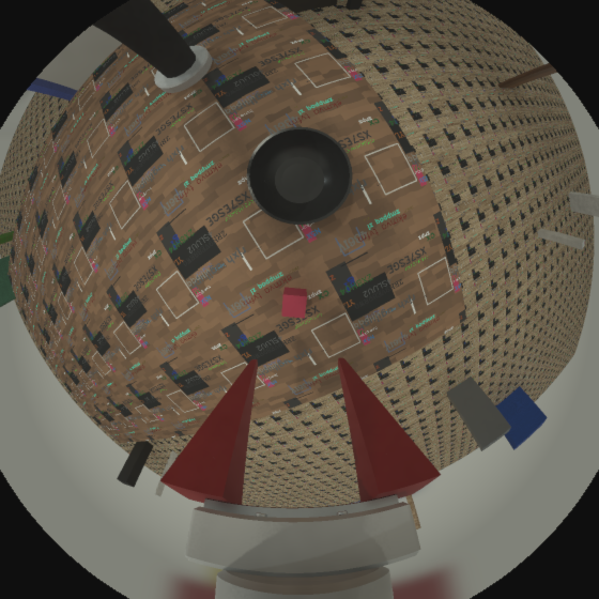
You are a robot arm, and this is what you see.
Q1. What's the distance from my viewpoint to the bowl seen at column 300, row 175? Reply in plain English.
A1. In camera coordinates, the bowl seen at column 300, row 175 has a depth of 22.4 cm.

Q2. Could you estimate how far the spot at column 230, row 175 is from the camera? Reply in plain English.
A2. Relative to the camera, the spot at column 230, row 175 sits at a depth of 22.6 cm.

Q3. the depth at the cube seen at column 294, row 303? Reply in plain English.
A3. From the viewpoint of this photo, the cube seen at column 294, row 303 is 25.6 cm away.

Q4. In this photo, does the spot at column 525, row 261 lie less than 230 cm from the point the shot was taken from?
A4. yep

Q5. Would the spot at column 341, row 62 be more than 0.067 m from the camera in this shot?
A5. yep

